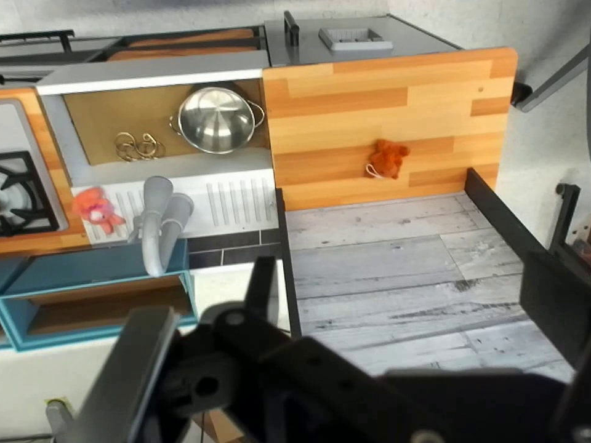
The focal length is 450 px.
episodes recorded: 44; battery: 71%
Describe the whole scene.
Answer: A toy kitchen with a stove, a grey faucet and a blue-framed shelf is on the left, with a metal pot on a ledge. On the right, an orange plush toy rests on a striped wooden surface beside pale wood-look planks. Dark gripper parts fill the bottom of the view.
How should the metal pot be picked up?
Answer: Grip it by a side handle or its rim.
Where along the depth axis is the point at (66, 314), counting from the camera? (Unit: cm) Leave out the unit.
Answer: 71.4
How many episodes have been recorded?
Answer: 44 episodes have been recorded.
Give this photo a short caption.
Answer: A robot's wrist camera looks over a toy kitchen with a metal pot and two small plush toys.
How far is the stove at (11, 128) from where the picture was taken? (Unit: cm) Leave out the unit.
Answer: 67.6
